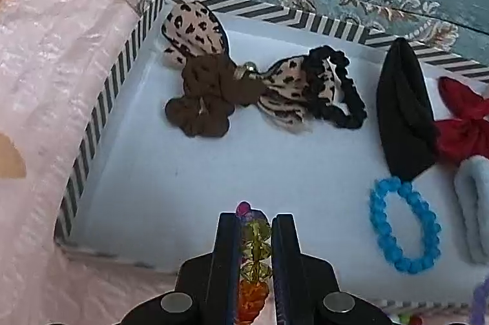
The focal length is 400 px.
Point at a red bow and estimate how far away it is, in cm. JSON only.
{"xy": [468, 134], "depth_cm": 29.7}
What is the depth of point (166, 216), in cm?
23.9
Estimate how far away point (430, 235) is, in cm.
25.2
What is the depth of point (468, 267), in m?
0.245
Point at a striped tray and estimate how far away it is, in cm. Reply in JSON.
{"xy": [277, 15], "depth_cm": 32.3}
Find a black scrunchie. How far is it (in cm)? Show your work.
Pixel: (320, 108)
Edges: (315, 49), (342, 128)
Span in the image = √((342 - 315)² + (128 - 49)²) = 83 px
Real span ≈ 6.3 cm
Distance = focal length × real span / span in the image = 400 × 6.3 / 83 = 30.4 cm
